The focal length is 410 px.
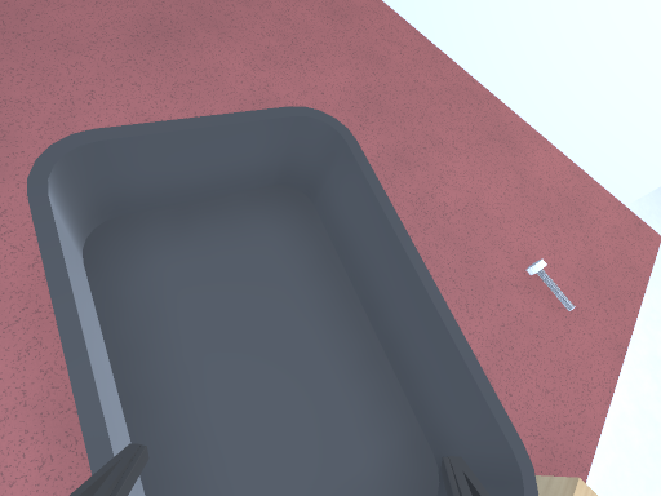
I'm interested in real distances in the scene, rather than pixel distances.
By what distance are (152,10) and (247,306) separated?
253 millimetres

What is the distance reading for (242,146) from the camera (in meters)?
0.227

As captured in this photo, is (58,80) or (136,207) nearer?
(136,207)

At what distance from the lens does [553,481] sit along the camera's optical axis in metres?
0.228

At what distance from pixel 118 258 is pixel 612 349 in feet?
1.160

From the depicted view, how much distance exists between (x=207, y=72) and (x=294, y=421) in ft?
0.837

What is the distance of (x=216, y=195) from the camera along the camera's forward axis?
10.27 inches

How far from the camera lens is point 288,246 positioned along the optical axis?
0.860 feet

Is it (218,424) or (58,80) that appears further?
(58,80)

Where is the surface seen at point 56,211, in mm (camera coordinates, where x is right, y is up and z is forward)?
(-116, 16, 172)

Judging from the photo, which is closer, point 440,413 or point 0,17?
point 440,413

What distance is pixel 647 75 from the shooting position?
1.491 feet

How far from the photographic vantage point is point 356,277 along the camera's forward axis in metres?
0.256

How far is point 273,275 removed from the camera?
0.819 ft

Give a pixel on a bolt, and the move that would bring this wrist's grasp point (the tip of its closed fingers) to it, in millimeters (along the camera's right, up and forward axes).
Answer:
(549, 283), offset (178, 30, 200)

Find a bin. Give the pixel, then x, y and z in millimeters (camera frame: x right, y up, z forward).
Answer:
(257,314), at (-42, -39, 236)

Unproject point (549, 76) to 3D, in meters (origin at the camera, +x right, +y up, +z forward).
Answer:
(0.277, 0.217, 0.516)

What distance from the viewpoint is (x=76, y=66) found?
27.6 centimetres

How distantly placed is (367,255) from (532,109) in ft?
1.464
